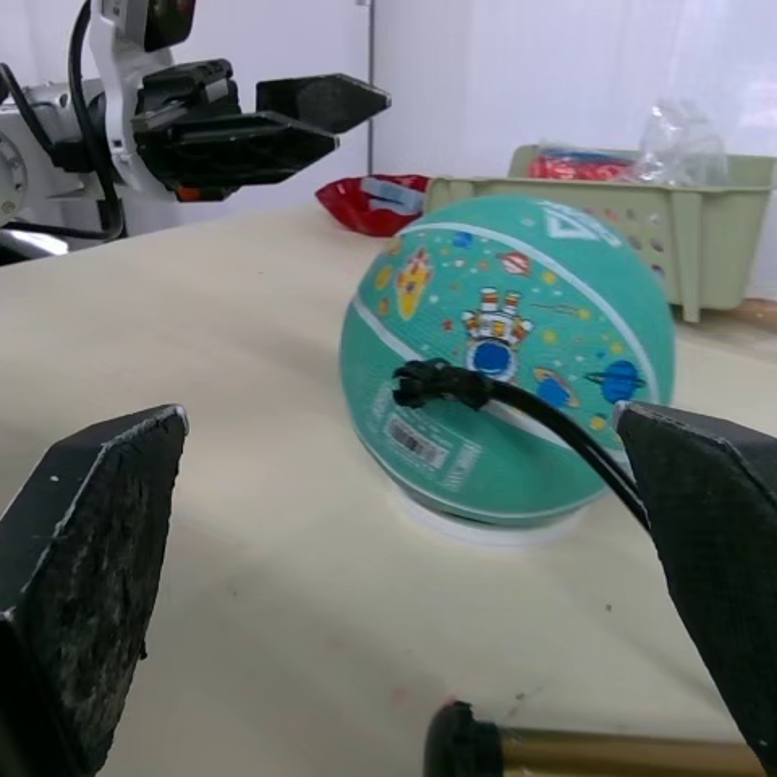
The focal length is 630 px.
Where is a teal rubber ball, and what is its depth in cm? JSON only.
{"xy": [518, 290], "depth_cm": 27.2}
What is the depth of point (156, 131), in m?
0.27
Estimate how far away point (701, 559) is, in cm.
7.8
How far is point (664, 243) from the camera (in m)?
0.56
